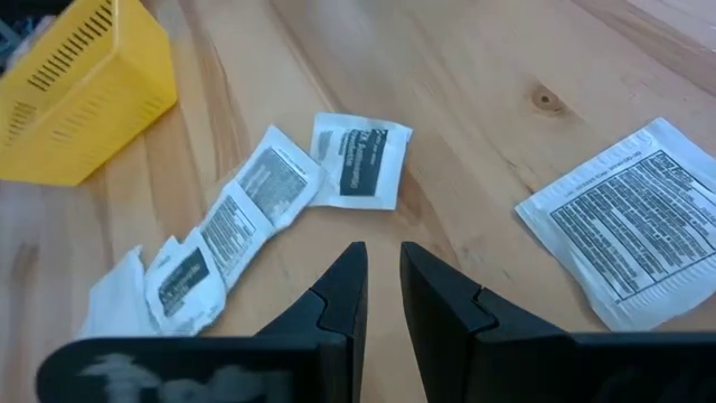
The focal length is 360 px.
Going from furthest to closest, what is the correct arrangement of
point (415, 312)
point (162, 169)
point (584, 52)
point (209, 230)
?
point (162, 169) → point (209, 230) → point (584, 52) → point (415, 312)

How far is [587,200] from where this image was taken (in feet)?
0.413

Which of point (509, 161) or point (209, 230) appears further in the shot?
point (209, 230)

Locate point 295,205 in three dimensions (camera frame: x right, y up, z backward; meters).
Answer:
(-0.030, -0.002, -0.184)

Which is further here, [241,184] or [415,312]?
[241,184]

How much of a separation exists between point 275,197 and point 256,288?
4.7 cm

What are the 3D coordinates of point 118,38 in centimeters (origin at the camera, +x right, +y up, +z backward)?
(-14.5, 9.8, -22.0)

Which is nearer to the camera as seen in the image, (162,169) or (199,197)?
(199,197)

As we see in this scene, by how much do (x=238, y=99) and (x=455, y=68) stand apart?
14.1 cm

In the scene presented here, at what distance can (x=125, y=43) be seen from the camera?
228 millimetres

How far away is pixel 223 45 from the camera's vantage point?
269mm

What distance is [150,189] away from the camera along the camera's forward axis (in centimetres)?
25.2

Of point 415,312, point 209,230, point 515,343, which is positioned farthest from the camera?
point 209,230

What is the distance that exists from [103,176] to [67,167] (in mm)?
23

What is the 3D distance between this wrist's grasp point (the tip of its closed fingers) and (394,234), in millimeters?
48

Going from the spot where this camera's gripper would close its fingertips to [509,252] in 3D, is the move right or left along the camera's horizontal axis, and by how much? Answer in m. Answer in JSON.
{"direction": "right", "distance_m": 0.046}

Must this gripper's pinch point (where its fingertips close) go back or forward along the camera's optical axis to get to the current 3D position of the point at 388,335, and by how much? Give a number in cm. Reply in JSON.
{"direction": "forward", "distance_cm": 3.5}

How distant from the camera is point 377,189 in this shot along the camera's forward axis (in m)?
0.163

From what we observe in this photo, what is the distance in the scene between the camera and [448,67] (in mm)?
172

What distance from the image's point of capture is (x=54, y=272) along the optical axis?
0.906 ft

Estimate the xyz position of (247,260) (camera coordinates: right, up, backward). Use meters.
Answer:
(-0.055, -0.030, -0.185)

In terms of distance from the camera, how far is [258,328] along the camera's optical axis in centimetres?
17.3

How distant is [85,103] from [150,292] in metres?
0.131

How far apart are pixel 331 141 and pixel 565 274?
118 mm

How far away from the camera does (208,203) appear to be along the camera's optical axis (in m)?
0.218

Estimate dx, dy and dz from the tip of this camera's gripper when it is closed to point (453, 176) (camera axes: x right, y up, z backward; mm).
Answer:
(30, 29, -44)

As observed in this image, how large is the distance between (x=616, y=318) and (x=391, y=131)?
0.364 ft
